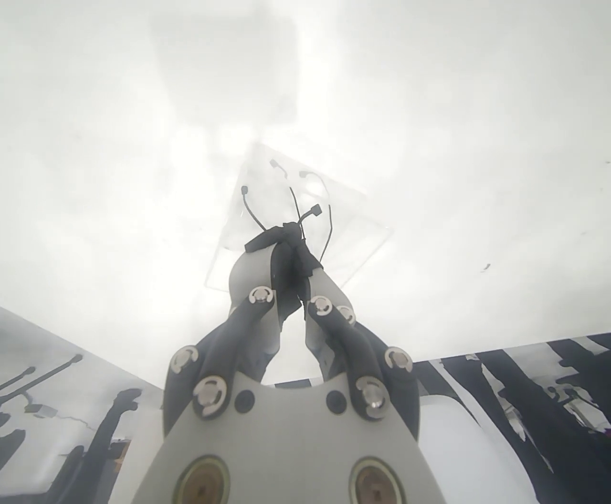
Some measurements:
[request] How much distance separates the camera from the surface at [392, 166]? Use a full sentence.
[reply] The surface at [392, 166] is at a depth of 147 millimeters.
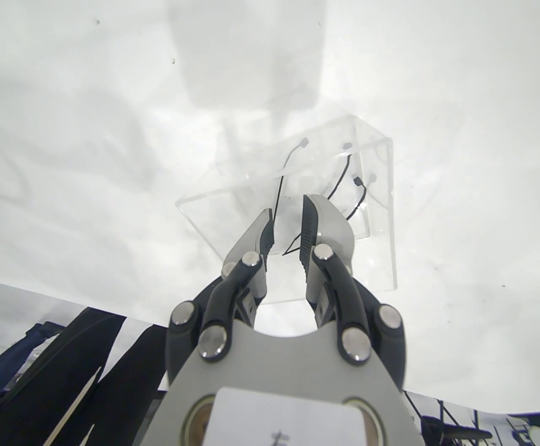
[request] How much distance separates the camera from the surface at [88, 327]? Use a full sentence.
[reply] The surface at [88, 327] is at a depth of 609 millimeters.
